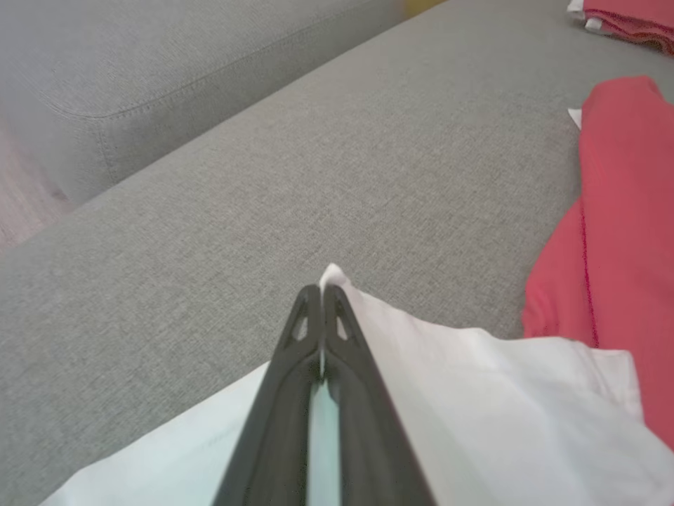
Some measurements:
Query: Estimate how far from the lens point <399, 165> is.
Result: 212 millimetres
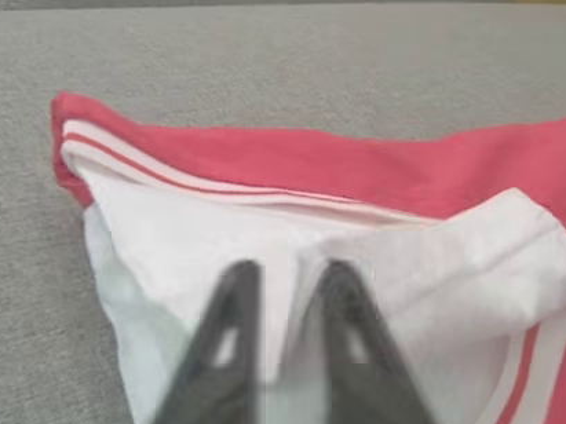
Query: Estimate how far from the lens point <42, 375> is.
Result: 170 millimetres
